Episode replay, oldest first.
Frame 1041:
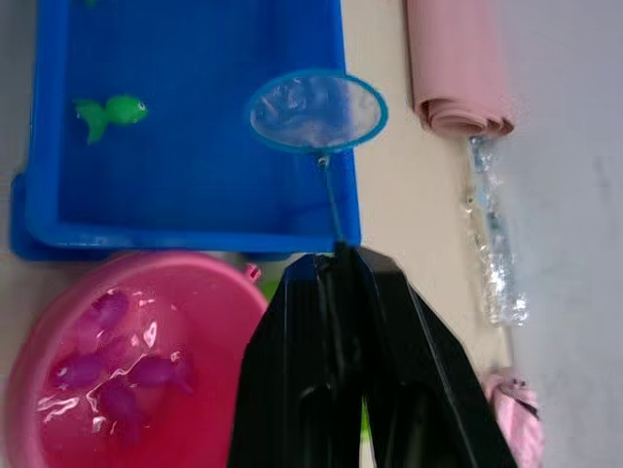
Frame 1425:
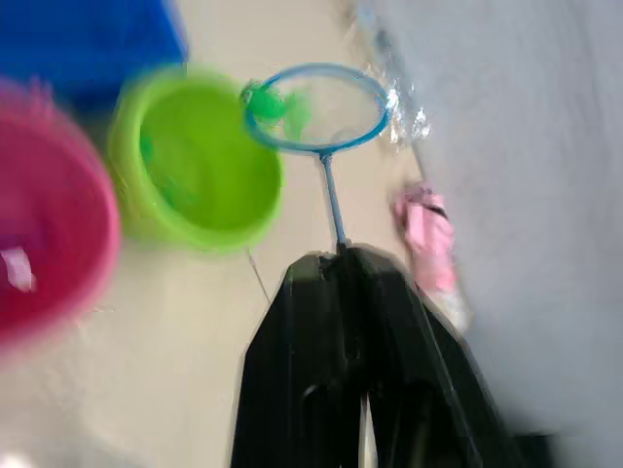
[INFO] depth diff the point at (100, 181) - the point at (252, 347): 12.3 cm
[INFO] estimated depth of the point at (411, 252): 60.9 cm
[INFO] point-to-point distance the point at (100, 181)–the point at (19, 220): 5.8 cm
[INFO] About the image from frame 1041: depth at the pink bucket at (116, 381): 19.8 cm
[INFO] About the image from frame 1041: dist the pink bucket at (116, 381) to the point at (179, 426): 4.2 cm
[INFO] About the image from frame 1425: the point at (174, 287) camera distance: 28.8 cm
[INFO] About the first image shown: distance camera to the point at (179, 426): 20.8 cm
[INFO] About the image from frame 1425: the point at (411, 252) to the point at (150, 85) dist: 48.1 cm
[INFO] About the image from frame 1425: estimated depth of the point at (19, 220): 20.3 cm
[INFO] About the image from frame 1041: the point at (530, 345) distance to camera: 59.3 cm
